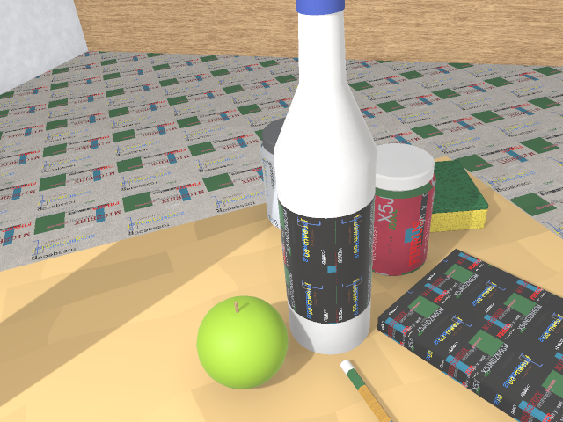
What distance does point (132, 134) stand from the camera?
244.4 cm

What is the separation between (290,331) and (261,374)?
3.33 inches

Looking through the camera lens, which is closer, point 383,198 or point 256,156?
point 383,198

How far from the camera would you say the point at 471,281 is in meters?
0.476

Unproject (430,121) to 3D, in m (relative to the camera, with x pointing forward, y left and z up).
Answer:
(2.314, -0.701, 0.420)

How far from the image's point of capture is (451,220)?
1.830 ft

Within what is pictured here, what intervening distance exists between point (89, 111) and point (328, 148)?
2.707 m

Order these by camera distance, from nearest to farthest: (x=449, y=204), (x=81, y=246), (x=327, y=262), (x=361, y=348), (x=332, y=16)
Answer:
(x=332, y=16) → (x=327, y=262) → (x=361, y=348) → (x=449, y=204) → (x=81, y=246)

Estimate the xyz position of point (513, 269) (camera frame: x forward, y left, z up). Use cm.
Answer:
(50.9, -24.0, -6.1)

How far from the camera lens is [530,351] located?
0.405 meters

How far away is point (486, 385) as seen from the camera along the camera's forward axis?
1.258ft

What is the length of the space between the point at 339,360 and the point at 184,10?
331.6 cm

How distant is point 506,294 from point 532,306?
0.95 inches

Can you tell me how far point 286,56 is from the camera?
128.47 inches

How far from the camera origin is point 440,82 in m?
2.707

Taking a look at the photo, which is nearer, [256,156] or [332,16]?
[332,16]

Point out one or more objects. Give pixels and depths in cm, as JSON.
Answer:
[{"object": "jar", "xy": [402, 208], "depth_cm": 45.8}, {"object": "sponge", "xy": [456, 200], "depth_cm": 56.1}]

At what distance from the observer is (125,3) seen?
3427mm
